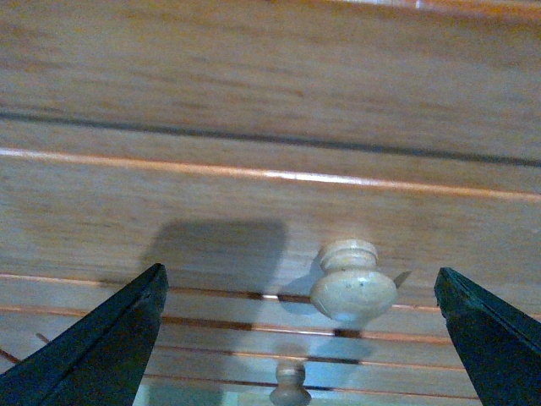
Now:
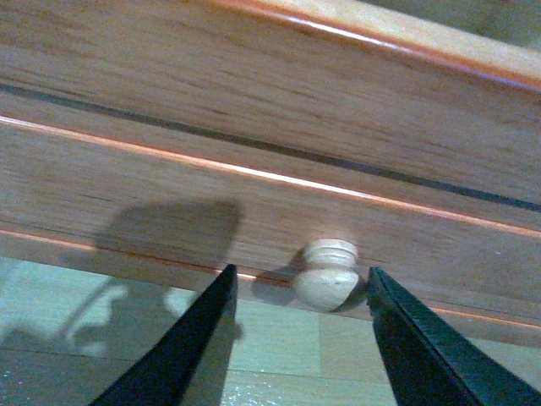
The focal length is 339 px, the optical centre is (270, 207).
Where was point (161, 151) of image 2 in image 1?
moved
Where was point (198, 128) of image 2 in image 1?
moved
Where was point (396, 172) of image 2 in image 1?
moved
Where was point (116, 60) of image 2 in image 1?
moved
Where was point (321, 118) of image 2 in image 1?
moved
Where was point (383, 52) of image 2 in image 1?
moved
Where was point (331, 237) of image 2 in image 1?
moved
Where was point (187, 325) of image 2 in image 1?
on the gripper
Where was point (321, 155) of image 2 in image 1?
moved
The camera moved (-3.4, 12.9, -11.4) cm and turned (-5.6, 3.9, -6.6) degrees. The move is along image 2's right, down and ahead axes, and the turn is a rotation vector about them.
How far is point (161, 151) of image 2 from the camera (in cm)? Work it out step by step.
Same point in image 1: it moved, so can't triangulate
Estimated depth ~ 7.7 cm
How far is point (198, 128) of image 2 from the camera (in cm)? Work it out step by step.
Same point in image 1: it moved, so can't triangulate
Estimated depth ~ 7.0 cm
